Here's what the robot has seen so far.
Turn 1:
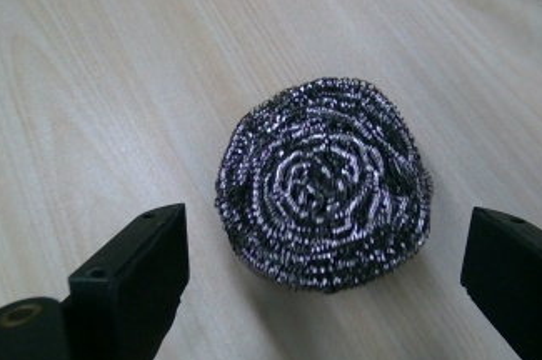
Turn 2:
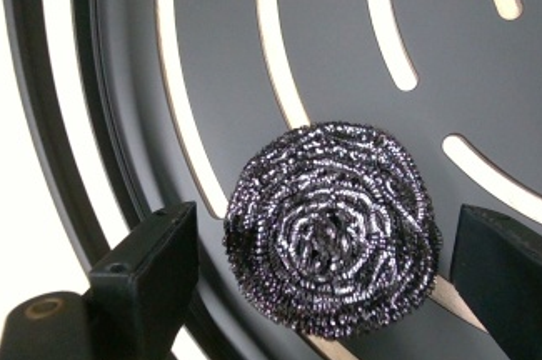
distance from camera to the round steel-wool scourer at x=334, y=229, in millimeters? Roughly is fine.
91
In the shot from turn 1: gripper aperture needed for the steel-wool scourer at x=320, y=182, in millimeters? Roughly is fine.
55
